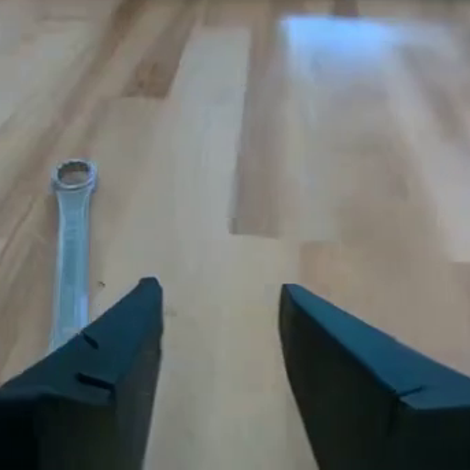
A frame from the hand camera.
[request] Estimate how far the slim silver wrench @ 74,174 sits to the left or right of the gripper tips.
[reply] left 64 millimetres
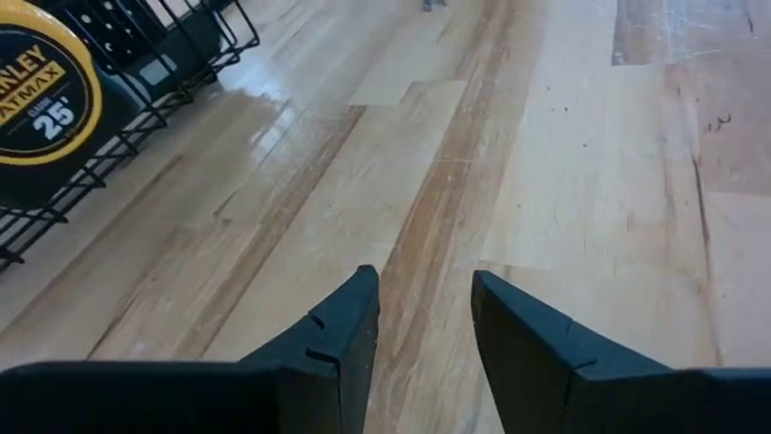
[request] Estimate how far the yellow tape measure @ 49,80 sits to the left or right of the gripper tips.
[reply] left 166 millimetres
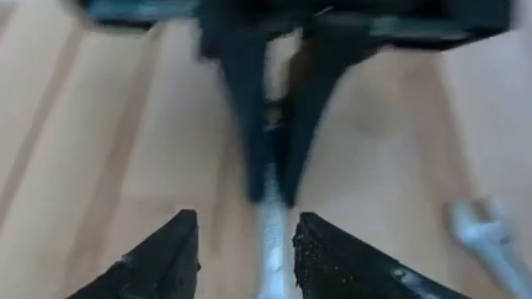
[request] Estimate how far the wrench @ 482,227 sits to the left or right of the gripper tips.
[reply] right 119 millimetres
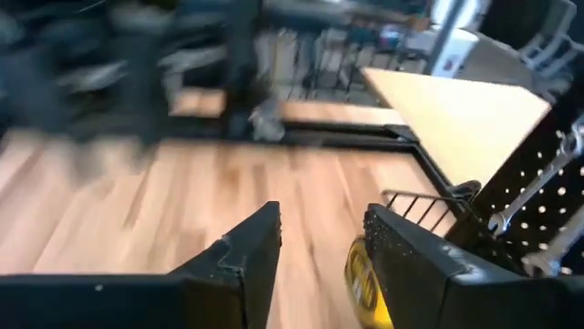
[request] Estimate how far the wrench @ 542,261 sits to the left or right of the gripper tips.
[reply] right 231 millimetres
